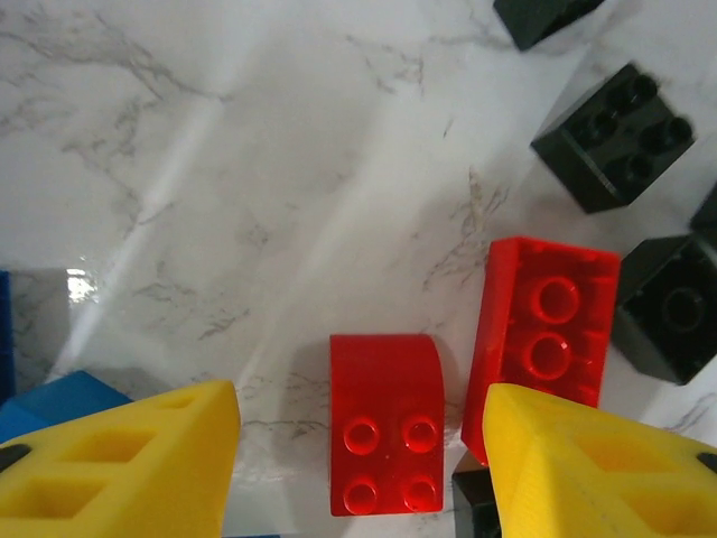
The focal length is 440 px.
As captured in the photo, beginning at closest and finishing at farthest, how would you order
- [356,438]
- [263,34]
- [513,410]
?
[513,410] → [356,438] → [263,34]

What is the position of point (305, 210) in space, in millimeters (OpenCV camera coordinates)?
(-16, -18, 138)

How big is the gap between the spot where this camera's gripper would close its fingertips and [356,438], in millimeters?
26

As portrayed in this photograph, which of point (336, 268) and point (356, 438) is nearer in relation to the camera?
point (356, 438)

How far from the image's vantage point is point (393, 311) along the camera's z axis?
14.0 cm

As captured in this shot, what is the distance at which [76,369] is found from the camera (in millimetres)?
130

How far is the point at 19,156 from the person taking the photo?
0.426 feet

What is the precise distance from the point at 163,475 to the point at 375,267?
0.294ft

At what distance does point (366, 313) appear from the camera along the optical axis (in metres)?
0.14

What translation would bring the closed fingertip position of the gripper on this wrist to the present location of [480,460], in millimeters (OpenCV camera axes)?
(35, 27, 33)

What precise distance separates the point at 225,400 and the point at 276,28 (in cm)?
11.4

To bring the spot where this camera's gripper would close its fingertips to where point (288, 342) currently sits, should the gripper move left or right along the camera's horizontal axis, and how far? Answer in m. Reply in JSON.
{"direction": "left", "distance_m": 0.022}

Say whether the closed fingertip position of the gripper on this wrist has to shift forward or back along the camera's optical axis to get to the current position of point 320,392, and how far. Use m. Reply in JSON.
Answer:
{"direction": "forward", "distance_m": 0.042}

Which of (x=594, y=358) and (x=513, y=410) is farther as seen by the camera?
(x=594, y=358)

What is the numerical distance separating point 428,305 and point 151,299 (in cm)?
8.6

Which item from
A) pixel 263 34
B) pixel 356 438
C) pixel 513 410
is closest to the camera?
pixel 513 410

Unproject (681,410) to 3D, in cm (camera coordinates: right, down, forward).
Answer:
(11.2, 4.9, 14.9)

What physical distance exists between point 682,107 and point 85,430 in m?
0.20

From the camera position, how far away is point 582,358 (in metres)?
0.13

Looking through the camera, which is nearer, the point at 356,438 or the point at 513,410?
the point at 513,410

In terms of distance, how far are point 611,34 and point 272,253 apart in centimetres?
13.7

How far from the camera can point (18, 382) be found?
12.8 cm

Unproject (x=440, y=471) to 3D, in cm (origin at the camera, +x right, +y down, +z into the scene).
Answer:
(2.3, 5.6, 11.9)

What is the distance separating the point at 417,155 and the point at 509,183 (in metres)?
0.03

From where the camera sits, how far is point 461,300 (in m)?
0.14

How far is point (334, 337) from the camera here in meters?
0.14

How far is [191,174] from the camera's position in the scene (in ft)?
0.44
